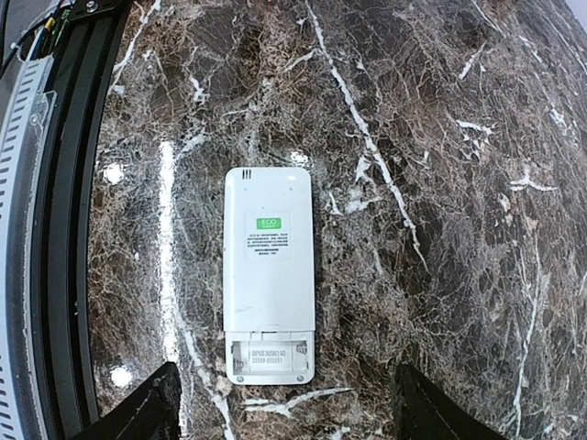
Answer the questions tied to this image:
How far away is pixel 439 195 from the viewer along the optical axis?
217 millimetres

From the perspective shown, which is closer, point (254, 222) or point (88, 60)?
point (254, 222)

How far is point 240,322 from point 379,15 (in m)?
0.301

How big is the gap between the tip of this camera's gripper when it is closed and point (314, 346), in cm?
10.3

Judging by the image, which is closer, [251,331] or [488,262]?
[251,331]

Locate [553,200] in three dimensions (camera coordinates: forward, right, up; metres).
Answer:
(0.223, 0.256, 0.020)

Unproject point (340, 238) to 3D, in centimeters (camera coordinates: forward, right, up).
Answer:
(20.7, 3.7, -1.2)

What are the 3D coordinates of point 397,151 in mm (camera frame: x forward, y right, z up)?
(223, 85, 52)

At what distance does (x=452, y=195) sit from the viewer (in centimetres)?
21.8

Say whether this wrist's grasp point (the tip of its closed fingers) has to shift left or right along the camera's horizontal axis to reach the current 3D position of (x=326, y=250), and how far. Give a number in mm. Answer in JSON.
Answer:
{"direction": "right", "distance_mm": 27}

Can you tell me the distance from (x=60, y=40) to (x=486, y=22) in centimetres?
48.6

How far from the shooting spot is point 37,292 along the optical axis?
0.611 ft

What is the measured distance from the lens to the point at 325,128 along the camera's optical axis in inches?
8.84

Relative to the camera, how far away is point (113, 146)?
0.706 feet

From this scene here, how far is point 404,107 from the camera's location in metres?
0.233

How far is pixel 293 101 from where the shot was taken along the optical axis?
229 mm

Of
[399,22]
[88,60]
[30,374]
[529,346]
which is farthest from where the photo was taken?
[399,22]

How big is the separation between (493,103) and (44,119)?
1.373 ft

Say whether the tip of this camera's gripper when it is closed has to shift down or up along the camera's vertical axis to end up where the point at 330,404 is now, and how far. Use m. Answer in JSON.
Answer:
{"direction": "down", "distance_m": 0.070}

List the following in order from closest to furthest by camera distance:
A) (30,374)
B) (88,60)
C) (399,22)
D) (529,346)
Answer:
1. (30,374)
2. (529,346)
3. (88,60)
4. (399,22)

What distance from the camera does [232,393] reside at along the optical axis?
18.2 cm

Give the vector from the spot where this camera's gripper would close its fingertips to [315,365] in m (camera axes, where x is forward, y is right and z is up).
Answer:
(0.095, 0.020, -0.042)

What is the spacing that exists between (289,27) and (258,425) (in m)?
0.319

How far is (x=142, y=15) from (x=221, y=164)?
198 millimetres

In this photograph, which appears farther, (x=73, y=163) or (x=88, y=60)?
(x=88, y=60)

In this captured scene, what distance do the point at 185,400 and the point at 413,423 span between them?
158 millimetres

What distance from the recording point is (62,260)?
0.636 ft
